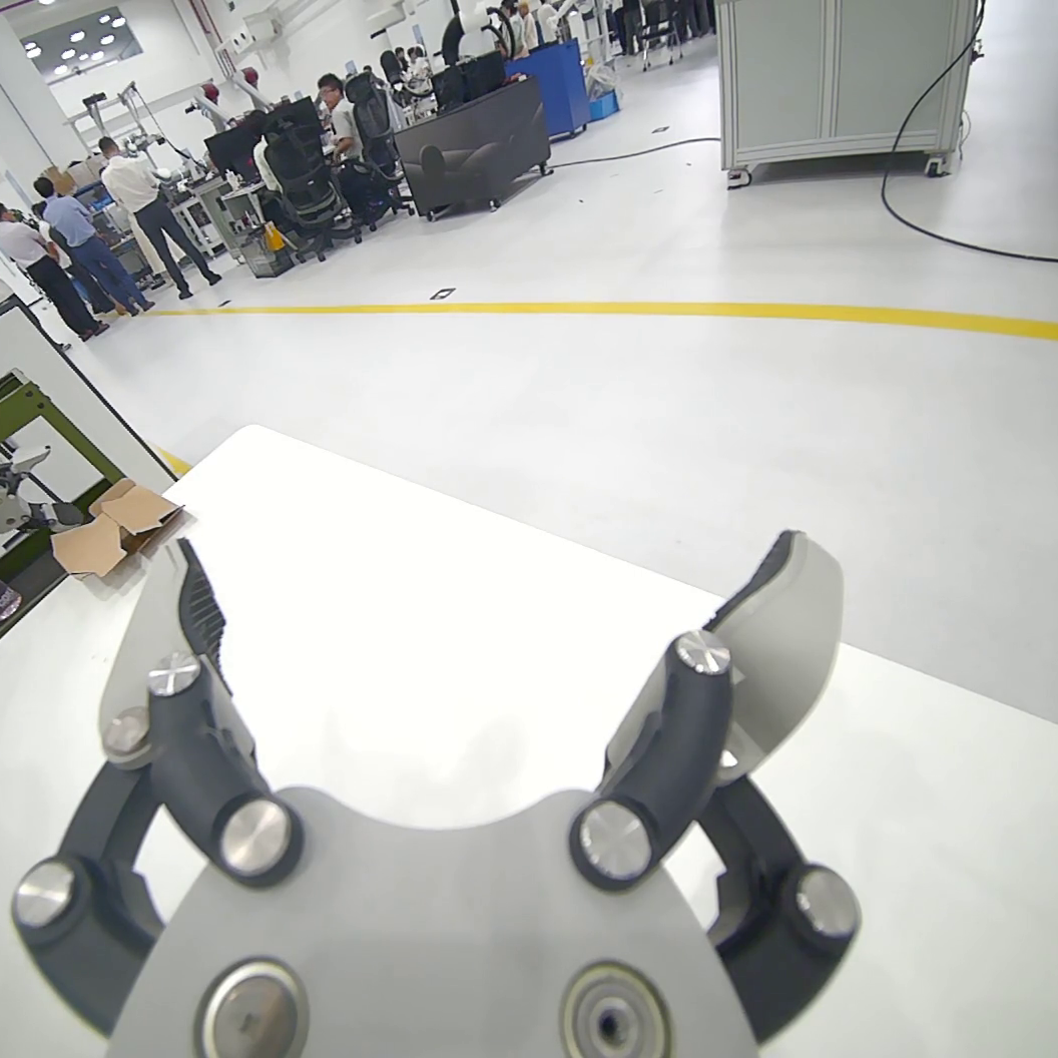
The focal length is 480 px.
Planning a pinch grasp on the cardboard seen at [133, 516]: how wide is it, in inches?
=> 5.4 in
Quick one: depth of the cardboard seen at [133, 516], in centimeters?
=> 59.1 cm
